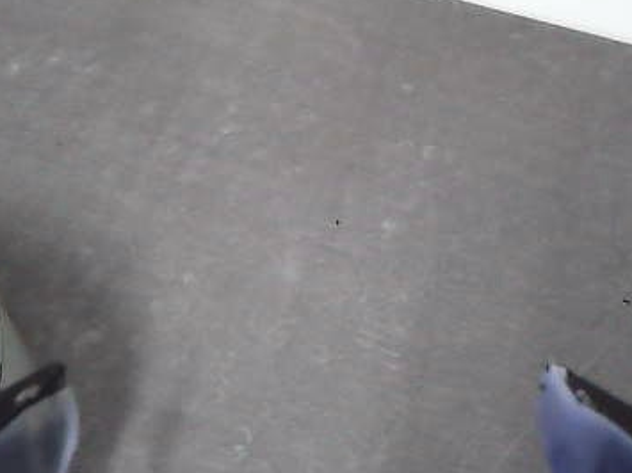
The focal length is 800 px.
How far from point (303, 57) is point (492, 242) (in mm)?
231

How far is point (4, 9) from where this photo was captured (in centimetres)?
67.9

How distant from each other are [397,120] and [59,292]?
0.305 metres

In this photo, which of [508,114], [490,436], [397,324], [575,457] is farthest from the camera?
[508,114]

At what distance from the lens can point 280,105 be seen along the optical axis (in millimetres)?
663

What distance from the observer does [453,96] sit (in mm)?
693

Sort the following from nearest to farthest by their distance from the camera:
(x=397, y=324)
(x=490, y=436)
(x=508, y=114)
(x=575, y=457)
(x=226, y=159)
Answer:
(x=575, y=457) → (x=490, y=436) → (x=397, y=324) → (x=226, y=159) → (x=508, y=114)

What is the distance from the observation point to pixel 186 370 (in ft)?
1.739

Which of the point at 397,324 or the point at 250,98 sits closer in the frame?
the point at 397,324

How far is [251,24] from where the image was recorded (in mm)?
710

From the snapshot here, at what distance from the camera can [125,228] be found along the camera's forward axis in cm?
58.2

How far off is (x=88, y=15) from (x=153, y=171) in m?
0.177

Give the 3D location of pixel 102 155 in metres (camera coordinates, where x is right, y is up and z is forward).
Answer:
(-0.164, 0.062, 0.613)

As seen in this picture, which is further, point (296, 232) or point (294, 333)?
point (296, 232)

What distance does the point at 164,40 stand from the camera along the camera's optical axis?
0.687 m

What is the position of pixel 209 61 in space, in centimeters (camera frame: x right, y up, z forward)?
(-9.1, 14.9, 67.9)

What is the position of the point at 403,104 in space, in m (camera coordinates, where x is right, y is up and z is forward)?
(0.074, 0.113, 0.682)

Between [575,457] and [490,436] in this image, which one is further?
[490,436]

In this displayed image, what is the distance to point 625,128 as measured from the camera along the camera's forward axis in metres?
0.697

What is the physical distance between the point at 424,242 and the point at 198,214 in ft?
0.564

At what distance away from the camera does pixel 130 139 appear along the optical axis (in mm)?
625

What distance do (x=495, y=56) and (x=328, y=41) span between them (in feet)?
0.502

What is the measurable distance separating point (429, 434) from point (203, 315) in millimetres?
171
